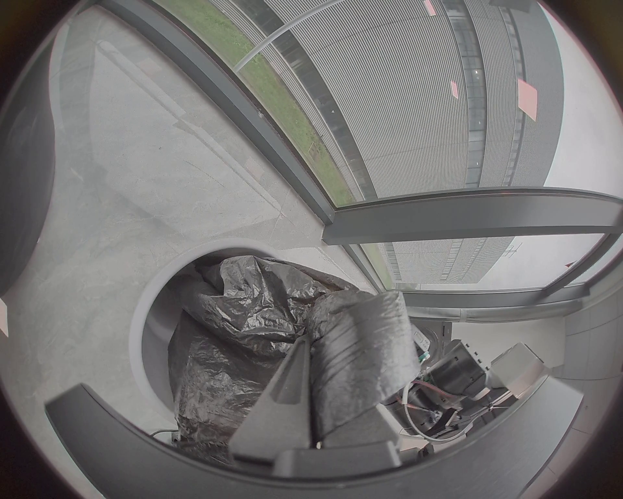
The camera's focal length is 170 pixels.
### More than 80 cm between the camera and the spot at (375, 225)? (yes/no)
no

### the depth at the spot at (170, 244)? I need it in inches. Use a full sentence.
The spot at (170, 244) lies at roughly 11.0 in from the camera.

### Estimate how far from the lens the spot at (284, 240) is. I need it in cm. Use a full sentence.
The spot at (284, 240) is at a depth of 56.6 cm.

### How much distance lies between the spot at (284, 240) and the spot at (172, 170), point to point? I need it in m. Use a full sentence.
Between the spot at (284, 240) and the spot at (172, 170), the distance is 0.383 m.

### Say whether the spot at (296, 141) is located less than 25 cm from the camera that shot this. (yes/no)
no

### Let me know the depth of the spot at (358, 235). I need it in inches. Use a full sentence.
In this image, the depth of the spot at (358, 235) is roughly 26.1 in.

